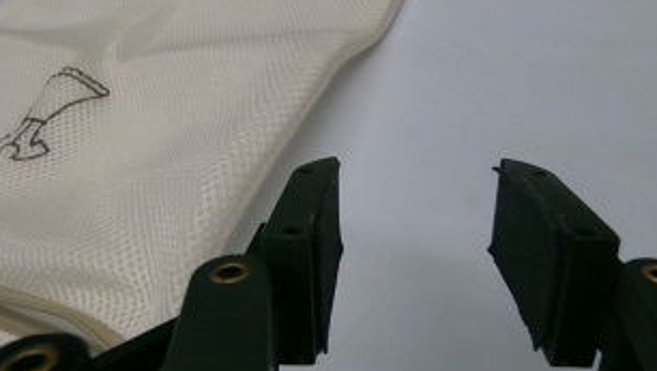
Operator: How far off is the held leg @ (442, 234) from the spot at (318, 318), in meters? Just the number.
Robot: not in the image
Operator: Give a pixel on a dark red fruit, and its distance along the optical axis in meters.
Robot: dark red fruit not found
Operator: Where in the image do you see the bag, and how far from the camera (in meters)?
Robot: (140, 97), 0.305 m
